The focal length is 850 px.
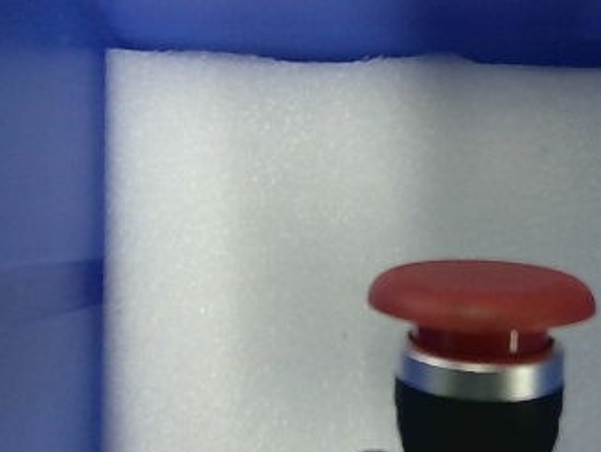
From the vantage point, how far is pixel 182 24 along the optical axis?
0.212 metres

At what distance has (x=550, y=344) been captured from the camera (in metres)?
0.139

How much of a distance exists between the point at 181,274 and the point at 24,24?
7.0cm

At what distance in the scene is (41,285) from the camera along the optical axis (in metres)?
0.194

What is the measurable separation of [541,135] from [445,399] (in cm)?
9.4

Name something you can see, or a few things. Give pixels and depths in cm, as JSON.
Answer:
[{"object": "red-capped button", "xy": [480, 296], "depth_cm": 13.7}]

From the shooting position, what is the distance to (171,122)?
0.720 ft

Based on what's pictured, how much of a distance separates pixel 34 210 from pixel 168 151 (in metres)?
0.041

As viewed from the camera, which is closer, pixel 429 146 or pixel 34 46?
pixel 34 46

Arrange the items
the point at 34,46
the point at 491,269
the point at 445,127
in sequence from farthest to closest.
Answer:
1. the point at 445,127
2. the point at 34,46
3. the point at 491,269

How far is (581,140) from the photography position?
20.5 centimetres

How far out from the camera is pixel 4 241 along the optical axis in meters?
0.179

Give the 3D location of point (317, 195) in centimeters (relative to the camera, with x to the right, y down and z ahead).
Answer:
(0.4, -0.8, 21.5)

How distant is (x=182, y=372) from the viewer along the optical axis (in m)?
0.220

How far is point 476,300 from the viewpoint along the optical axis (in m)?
0.136

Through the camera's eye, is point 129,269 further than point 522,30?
Yes

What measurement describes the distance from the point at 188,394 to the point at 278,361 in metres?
0.024

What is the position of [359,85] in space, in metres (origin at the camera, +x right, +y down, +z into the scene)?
(0.015, -0.035, 0.213)
